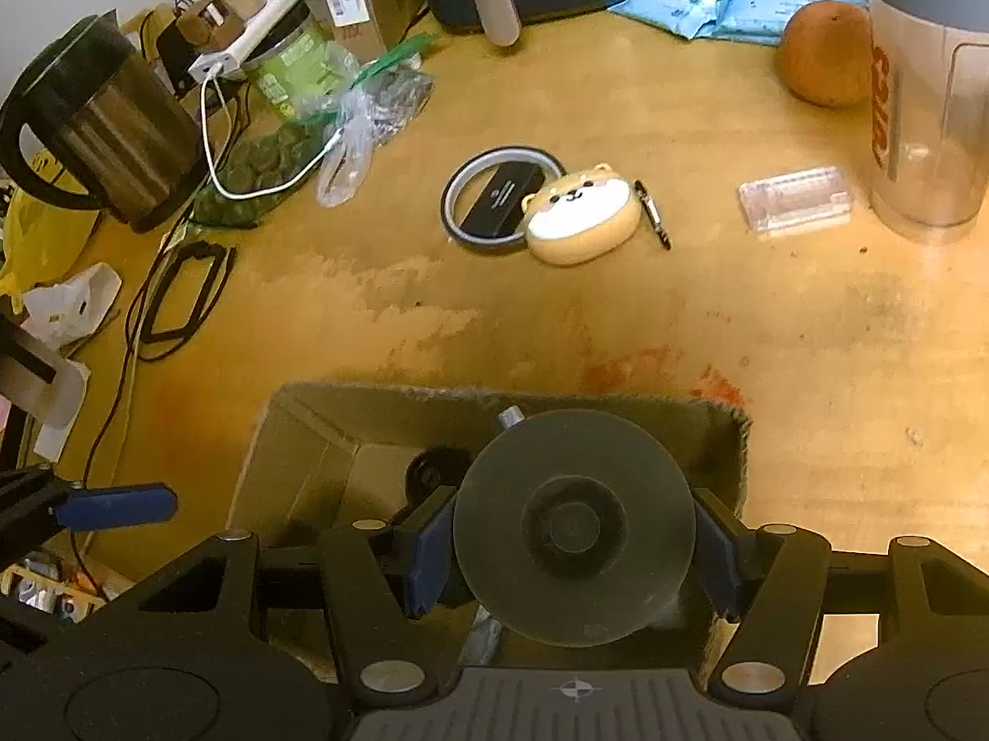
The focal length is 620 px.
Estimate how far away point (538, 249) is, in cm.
35.7
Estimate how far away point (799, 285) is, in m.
0.33
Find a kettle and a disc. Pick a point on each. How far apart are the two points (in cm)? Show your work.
Kettle: at (88, 97), depth ≈ 47.4 cm
Disc: at (575, 523), depth ≈ 12.5 cm
Gap across the image ≈ 62.2 cm
Depth gap = 47.4 − 12.5 = 34.9 cm
Total distance = √(gap across the image² + depth gap²) = √(62.2² + 34.9²) = 71.3 cm
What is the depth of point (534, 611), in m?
0.12
